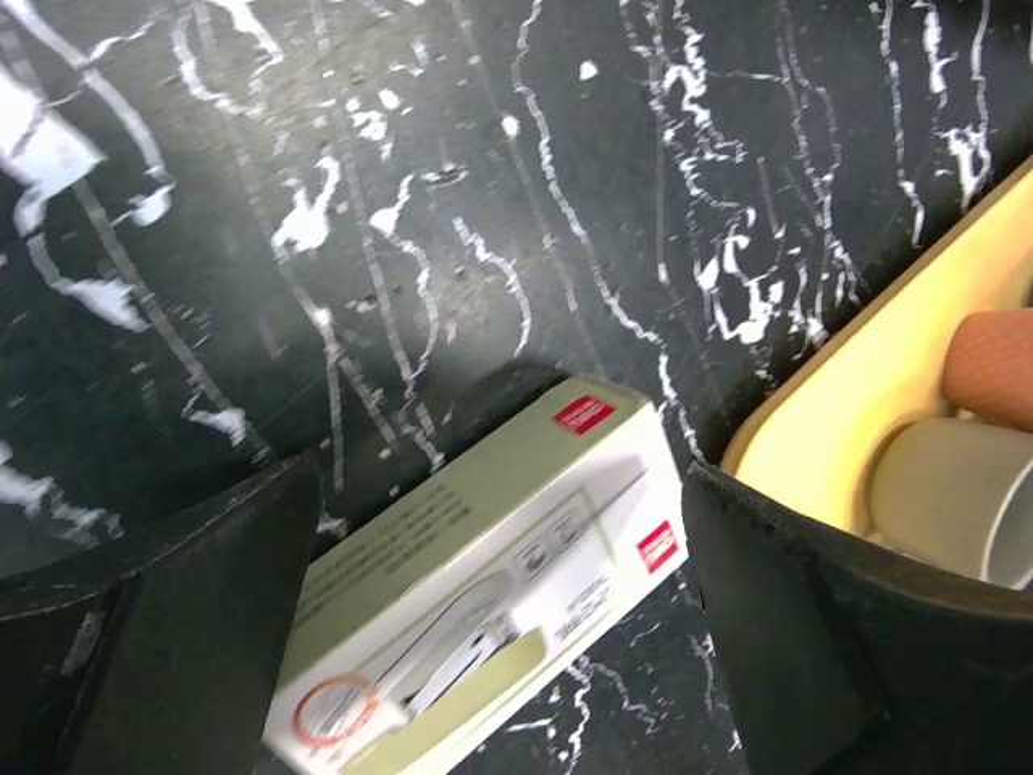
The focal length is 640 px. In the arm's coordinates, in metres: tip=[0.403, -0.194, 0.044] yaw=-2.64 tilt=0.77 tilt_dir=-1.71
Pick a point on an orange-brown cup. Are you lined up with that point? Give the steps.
Orange-brown cup: at (988, 370)
Going straight down, the gripper lands at: (496, 472)
Offset right in the picture ≈ 0.237 m
Offset up in the picture ≈ -0.005 m (measured parallel to the ground, though from here the point appears above the landing spot)
Picture right, in the arm's axes = (cos(yaw), sin(yaw)) = (cos(-2.64), sin(-2.64)) = (-0.877, -0.481)
Picture up, in the arm's axes = (-sin(yaw), cos(yaw)) = (0.481, -0.877)
Move = offset right × picture right + offset up × picture up = 0.237 × (-0.877, -0.481) + (-0.005) × (0.481, -0.877) = (-0.210, -0.110) m
Goal = tip + move = (0.403, -0.194) + (-0.210, -0.110) = (0.193, -0.304) m
Distance to move = √((-0.210)² + (-0.110)²) = 0.237 m
Lined up (within 0.02 m)? 0.237 ≥ 0.02, so no
